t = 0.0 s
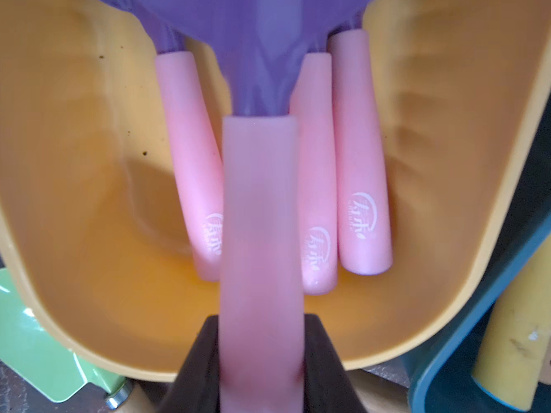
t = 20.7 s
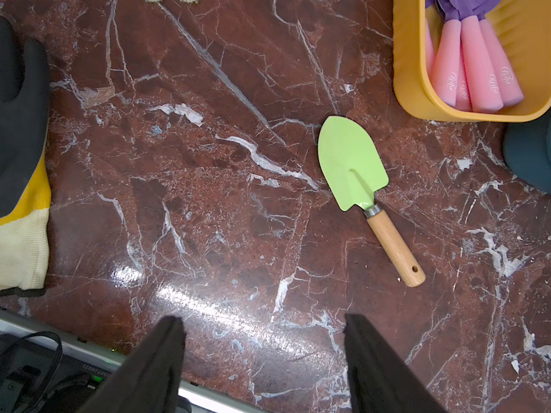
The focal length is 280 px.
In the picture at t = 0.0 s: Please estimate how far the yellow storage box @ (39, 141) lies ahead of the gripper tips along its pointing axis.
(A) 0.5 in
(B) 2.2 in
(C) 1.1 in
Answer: (C) 1.1 in
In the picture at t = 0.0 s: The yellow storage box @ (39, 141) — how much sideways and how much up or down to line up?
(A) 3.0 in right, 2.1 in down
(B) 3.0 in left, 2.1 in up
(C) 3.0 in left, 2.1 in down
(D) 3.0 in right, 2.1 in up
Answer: (B) 3.0 in left, 2.1 in up
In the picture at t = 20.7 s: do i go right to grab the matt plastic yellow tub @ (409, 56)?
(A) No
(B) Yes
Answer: (B) Yes
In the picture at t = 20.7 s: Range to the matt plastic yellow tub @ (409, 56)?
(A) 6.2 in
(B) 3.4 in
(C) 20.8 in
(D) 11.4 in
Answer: (D) 11.4 in
